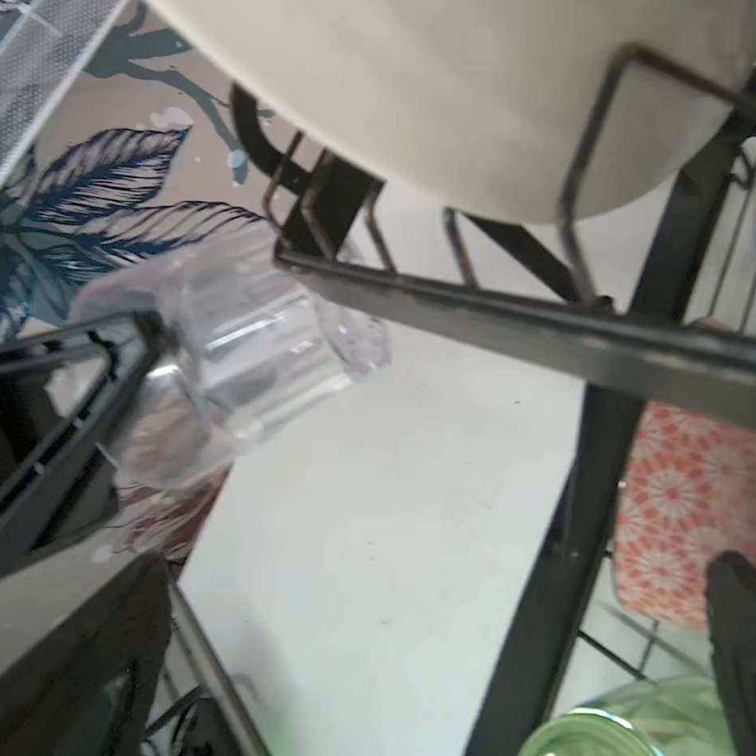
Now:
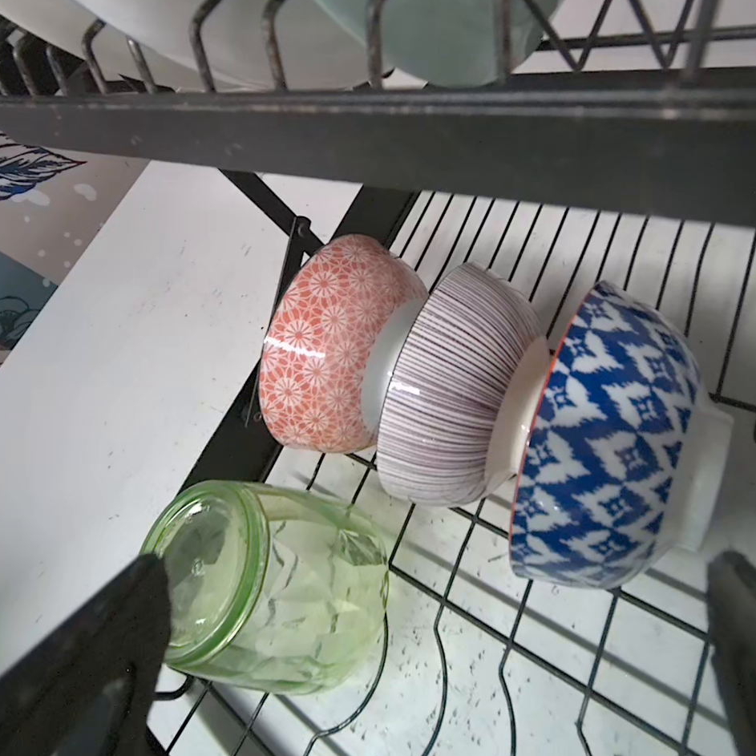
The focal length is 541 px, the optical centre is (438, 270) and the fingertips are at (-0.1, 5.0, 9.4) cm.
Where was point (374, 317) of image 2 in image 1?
out of view
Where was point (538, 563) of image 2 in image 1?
out of view
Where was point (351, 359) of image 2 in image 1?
out of view
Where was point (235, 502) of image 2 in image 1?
[617, 742]
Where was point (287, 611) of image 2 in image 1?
out of view
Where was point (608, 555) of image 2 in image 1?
out of view
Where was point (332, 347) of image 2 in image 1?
[728, 511]
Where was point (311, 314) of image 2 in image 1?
[686, 462]
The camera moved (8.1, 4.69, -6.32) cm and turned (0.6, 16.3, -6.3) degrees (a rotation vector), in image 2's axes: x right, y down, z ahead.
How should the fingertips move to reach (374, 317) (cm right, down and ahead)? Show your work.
Same point in image 1: out of view, so can't triangulate
Estimated depth ≈ 25.9 cm
Right of the camera ≈ -3.0 cm
Down from the camera ≈ 2.1 cm
From the fingertips = (right, down, depth) - fingertips = (-3.0, 2.1, 25.9) - (-0.1, 5.0, 9.4) = (-2.9, -2.9, 16.5) cm
Between the fingers? no
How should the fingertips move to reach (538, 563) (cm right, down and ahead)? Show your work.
Same point in image 1: out of view, so can't triangulate
Estimated depth ≈ 18.8 cm
Right of the camera ≈ 3.5 cm
Down from the camera ≈ 9.6 cm
From the fingertips = (right, down, depth) - fingertips = (3.5, 9.6, 18.8) - (-0.1, 5.0, 9.4) = (3.6, 4.6, 9.4) cm
Between the fingers? no
